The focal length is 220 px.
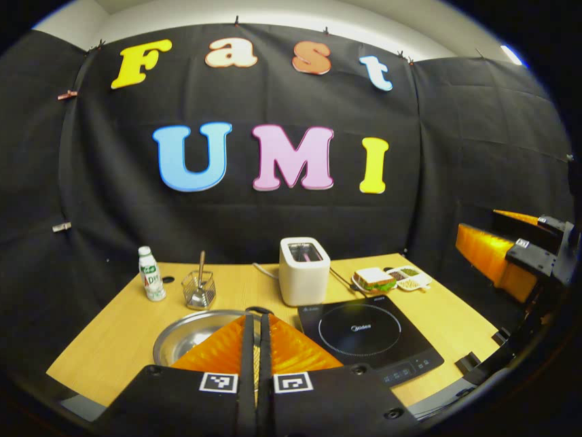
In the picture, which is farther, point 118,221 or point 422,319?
point 118,221

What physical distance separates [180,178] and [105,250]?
0.557m

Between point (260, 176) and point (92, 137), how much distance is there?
0.845 meters

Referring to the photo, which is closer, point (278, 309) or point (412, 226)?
point (278, 309)

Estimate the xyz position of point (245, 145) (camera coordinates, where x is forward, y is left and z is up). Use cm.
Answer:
(84.6, 18.2, 34.9)

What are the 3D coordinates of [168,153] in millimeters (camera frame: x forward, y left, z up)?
(765, 499, 311)

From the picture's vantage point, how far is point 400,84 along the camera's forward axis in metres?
0.924

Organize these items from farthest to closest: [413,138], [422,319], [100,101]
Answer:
1. [413,138]
2. [100,101]
3. [422,319]

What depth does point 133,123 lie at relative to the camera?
678 mm

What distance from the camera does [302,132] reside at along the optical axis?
2.927 feet

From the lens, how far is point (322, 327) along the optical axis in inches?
17.45

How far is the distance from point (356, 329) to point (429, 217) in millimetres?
918

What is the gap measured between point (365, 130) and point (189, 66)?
910 mm

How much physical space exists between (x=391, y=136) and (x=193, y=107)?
38.23 inches

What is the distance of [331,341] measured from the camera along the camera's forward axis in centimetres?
39.2

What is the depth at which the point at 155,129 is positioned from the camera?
2.360 feet

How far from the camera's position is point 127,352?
1.007 ft

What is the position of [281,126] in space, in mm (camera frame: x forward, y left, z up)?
(862, 28, 452)

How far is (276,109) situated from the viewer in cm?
84.2

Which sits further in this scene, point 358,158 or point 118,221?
point 358,158

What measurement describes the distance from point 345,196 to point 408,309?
0.631m

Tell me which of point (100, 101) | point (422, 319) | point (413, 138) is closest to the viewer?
point (422, 319)

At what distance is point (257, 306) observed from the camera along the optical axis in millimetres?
596
